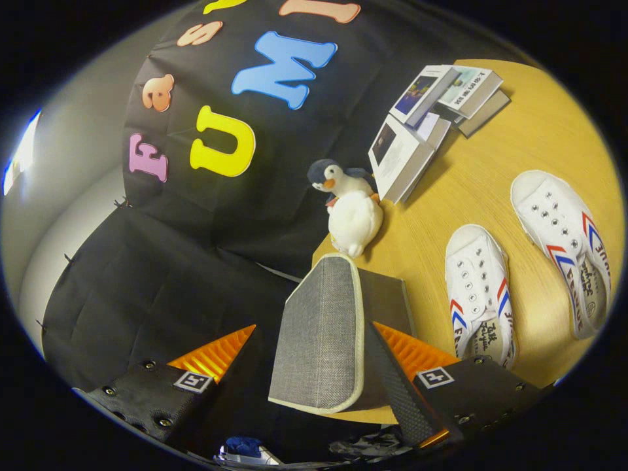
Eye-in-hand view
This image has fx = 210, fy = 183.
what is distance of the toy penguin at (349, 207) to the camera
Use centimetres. 52.4 cm
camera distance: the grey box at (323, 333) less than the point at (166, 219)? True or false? true
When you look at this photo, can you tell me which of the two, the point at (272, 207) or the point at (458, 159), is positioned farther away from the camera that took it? the point at (272, 207)
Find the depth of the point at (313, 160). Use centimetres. 80.4 cm
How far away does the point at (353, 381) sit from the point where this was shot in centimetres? 15.9 cm
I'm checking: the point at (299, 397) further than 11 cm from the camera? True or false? true
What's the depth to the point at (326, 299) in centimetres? 25.9 cm
